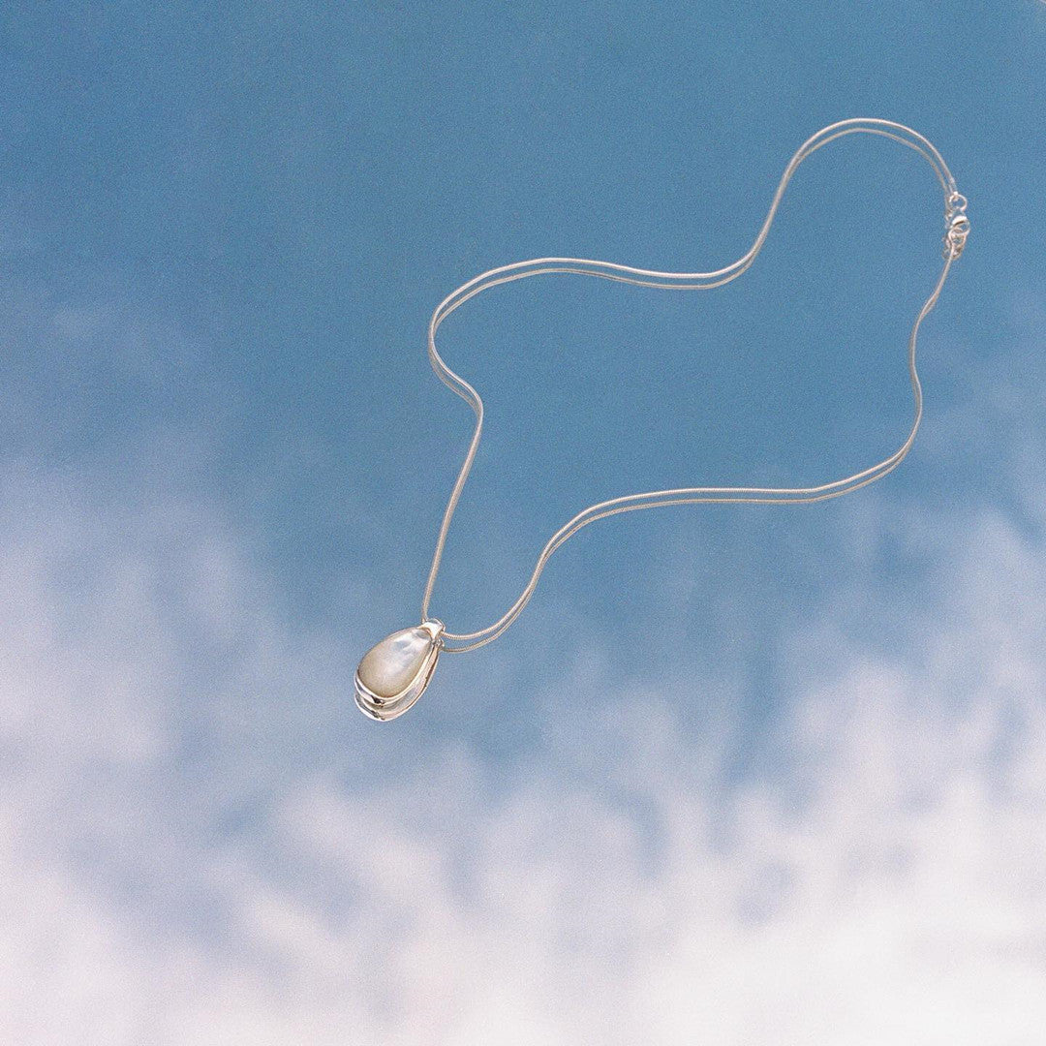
the silver bezel setting camera range: 37.1 cm
the pendant camera distance: 36.8 cm
sensor-to-pixel [670, 63] distance: 52.9 cm
measured depth of pixel [685, 53]: 52.9 cm
pixel [472, 352] distance from viewpoint: 48.9 cm
range to pixel [465, 324]: 48.9 cm
